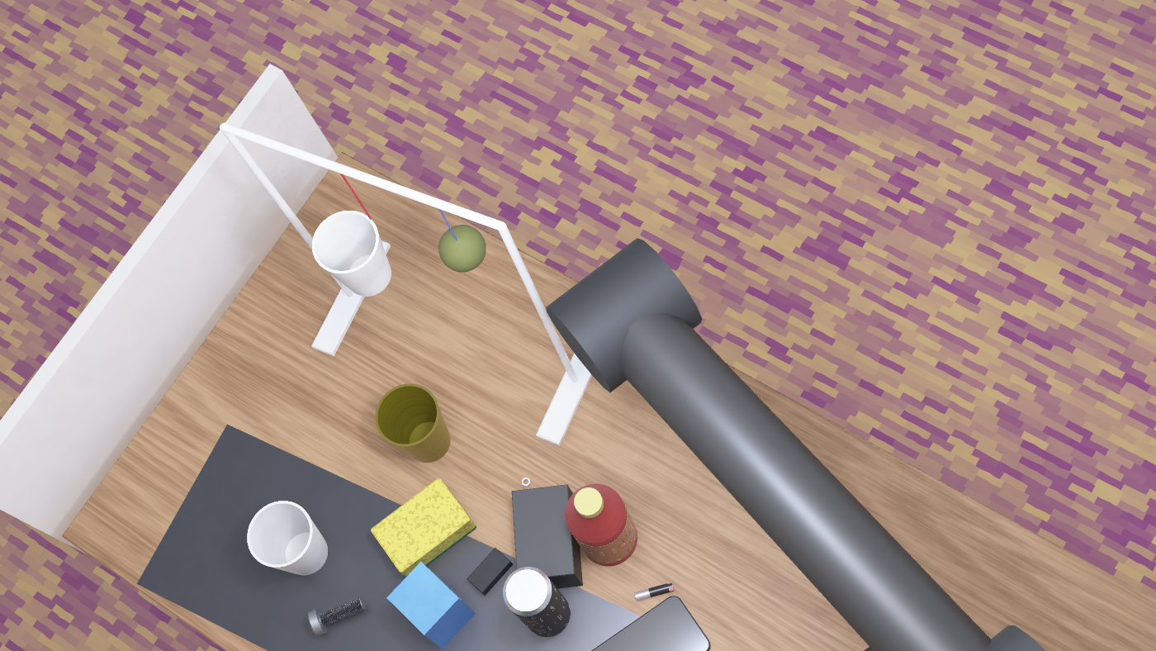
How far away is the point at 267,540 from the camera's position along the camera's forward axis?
6.045ft

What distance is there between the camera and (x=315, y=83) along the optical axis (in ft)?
10.421

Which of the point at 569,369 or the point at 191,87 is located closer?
the point at 569,369

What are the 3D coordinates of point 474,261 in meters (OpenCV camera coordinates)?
(-0.104, -0.064, 1.602)

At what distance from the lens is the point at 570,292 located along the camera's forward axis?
1.469 m

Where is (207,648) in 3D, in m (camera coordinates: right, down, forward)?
(-0.650, 0.566, 2.789)

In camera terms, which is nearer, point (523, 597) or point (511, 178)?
point (523, 597)

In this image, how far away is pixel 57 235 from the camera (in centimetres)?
314.2

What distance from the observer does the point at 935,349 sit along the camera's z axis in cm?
278.0

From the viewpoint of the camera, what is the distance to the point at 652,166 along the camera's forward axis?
299.4cm

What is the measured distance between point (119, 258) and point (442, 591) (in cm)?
159.8

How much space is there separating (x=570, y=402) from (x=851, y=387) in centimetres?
101.3

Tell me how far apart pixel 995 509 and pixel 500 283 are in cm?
111.3

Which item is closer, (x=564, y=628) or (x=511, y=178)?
(x=564, y=628)

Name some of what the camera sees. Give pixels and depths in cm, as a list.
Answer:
- ball [462,249]: 159.2 cm

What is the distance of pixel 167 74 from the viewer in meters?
3.240

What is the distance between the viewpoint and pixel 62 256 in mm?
3123

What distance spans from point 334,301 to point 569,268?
1002 mm
